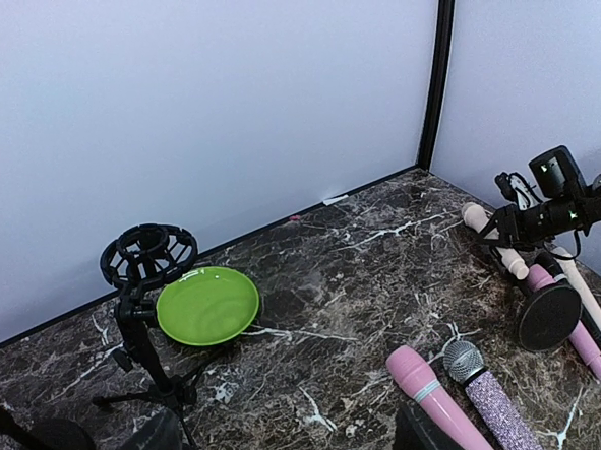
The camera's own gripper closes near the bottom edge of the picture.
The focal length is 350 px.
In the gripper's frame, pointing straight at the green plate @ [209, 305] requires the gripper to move down.
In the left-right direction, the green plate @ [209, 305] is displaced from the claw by 10.6 cm left.
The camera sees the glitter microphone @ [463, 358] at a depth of 36.7 cm.
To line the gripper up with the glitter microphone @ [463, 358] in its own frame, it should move 21.9 cm right and 18.7 cm down.
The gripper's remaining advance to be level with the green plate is 36.0 cm.
